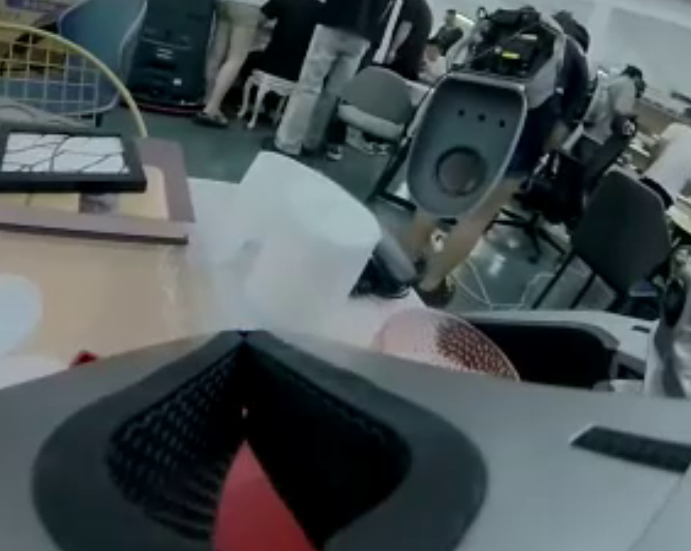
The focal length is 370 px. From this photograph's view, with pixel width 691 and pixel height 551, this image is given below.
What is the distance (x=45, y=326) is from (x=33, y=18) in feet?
6.74

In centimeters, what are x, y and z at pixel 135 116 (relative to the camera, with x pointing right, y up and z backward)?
(-38.5, 28.4, -56.5)

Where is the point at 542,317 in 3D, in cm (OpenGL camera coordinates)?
(10.6, -2.6, -20.7)

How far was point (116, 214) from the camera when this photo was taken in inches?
10.83

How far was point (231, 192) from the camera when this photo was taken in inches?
16.66

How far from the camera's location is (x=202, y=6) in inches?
67.11

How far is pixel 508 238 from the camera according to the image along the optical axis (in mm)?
2578

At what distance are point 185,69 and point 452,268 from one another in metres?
1.93

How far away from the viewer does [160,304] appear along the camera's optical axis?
27.3cm

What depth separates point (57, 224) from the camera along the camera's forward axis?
25.3 centimetres

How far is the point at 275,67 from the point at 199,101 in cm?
60.9

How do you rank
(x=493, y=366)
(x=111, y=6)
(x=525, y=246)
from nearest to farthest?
(x=493, y=366), (x=111, y=6), (x=525, y=246)

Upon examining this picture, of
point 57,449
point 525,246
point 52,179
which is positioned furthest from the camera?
point 525,246

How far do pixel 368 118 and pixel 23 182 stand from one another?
6.556ft

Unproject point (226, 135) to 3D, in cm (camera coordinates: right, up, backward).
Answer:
(-73.3, 86.7, -213.4)

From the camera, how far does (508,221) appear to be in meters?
2.66

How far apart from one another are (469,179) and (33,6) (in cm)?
215.0

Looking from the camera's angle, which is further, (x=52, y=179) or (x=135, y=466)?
(x=52, y=179)

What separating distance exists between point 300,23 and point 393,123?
39.23 inches

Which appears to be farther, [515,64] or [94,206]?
[515,64]

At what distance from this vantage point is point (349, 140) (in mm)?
2882

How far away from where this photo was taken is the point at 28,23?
1100 mm

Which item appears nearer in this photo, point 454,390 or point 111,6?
point 454,390
